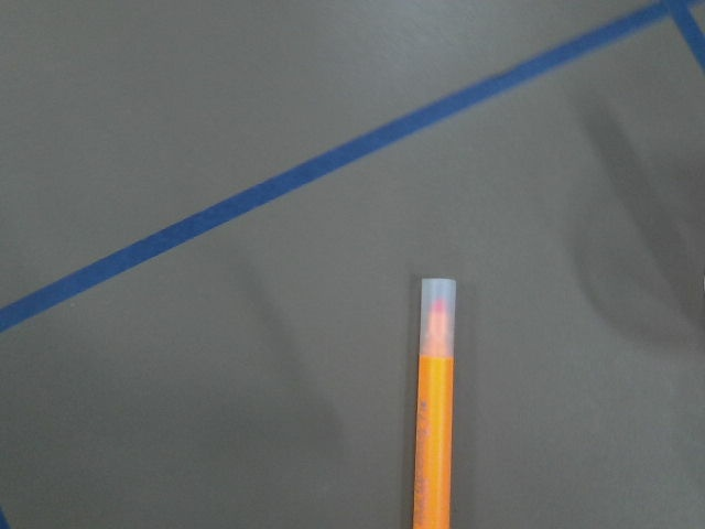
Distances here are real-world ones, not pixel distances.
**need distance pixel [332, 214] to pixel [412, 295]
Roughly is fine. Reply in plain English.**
Pixel [332, 214] and pixel [412, 295] sit about 6 centimeters from each other.

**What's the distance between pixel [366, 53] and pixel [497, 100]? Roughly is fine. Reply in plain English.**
Pixel [497, 100] lies at a distance from pixel [366, 53] of about 7 centimeters.

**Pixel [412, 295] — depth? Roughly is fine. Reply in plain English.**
The photo places pixel [412, 295] at a depth of 24 centimeters.

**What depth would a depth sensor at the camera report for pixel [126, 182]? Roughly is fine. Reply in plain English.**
The range from the camera to pixel [126, 182] is 25 centimeters.

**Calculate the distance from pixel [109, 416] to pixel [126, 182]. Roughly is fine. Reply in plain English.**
The estimated distance from pixel [126, 182] to pixel [109, 416] is 11 centimeters.

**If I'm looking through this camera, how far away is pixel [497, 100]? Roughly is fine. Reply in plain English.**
Relative to the camera, pixel [497, 100] sits at a depth of 25 centimeters.

